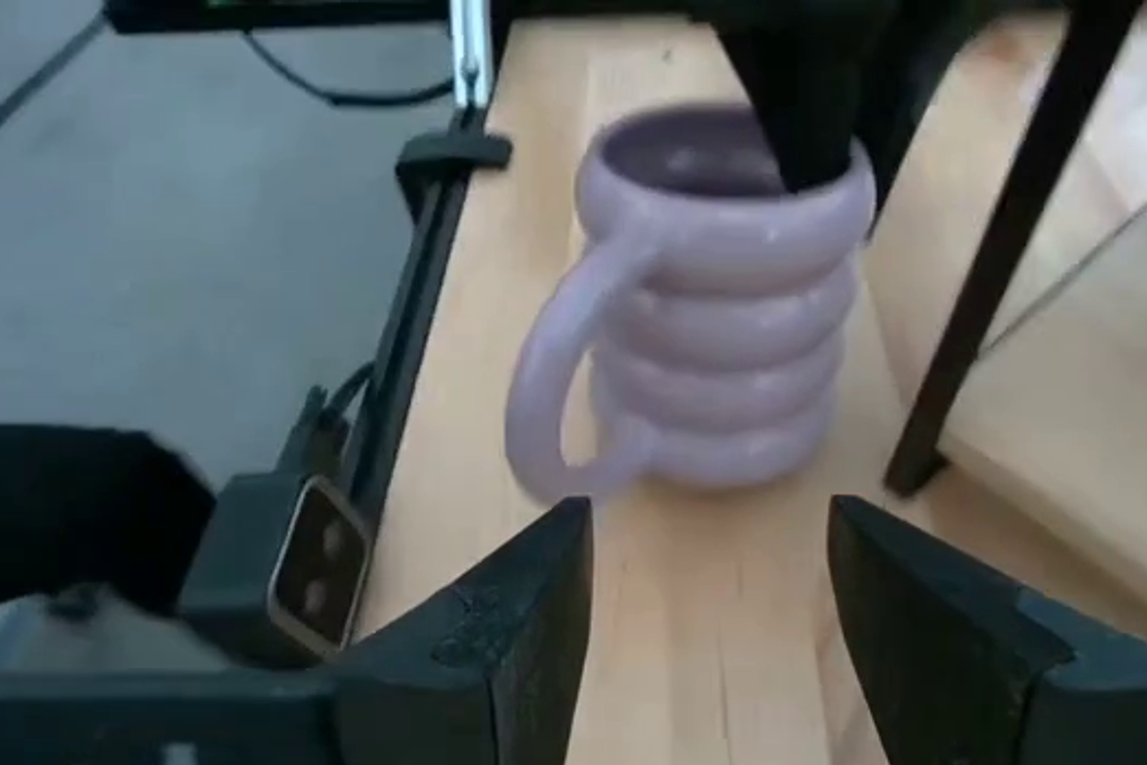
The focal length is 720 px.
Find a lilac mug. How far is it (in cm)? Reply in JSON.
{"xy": [710, 302], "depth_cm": 18.6}
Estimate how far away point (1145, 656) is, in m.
0.060
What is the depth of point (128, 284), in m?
1.580
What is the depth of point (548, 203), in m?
0.370
